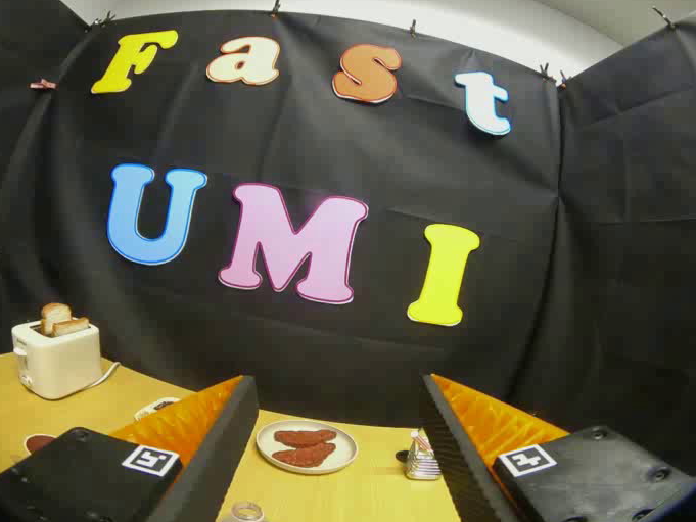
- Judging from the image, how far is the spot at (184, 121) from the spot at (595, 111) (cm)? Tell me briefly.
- approx 126.4 cm
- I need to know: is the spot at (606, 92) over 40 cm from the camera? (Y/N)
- Y
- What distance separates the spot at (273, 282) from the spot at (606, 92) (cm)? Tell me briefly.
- About 119.9 cm.
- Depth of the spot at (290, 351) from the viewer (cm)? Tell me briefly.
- 82.6 cm, roughly.
